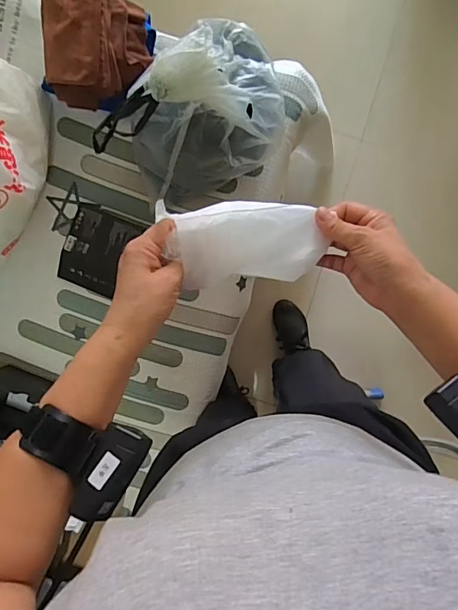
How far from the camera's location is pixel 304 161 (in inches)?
47.83

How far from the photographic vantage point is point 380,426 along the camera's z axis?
528 millimetres

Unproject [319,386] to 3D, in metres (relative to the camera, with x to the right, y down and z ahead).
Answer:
(0.150, 0.135, 0.730)

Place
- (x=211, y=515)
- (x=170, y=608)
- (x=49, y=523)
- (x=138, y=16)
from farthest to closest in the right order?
(x=138, y=16) → (x=49, y=523) → (x=211, y=515) → (x=170, y=608)

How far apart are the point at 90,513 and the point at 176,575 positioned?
5.07 inches

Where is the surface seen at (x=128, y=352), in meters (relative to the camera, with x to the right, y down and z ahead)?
(-0.080, 0.038, 0.351)

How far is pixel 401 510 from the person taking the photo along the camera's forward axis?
234mm

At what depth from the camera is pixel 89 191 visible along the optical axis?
86.2cm

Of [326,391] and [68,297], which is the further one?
[68,297]

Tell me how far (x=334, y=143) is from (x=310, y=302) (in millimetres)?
441

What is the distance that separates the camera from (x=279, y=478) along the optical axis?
28.9cm

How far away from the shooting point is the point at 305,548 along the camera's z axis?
229 mm

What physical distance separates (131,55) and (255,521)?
0.78m

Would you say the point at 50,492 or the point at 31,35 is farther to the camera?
the point at 31,35

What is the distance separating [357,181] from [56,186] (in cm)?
84.6

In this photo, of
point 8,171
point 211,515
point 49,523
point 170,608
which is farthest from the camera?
point 8,171

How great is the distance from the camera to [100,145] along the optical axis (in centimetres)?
73.0

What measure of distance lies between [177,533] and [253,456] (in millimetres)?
144

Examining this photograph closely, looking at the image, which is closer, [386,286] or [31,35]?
[386,286]

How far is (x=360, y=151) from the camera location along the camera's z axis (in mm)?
1255

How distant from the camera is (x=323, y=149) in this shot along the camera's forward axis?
119.9 cm

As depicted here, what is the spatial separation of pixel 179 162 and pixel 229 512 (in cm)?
60.4

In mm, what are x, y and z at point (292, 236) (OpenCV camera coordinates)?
(59, -64, 409)
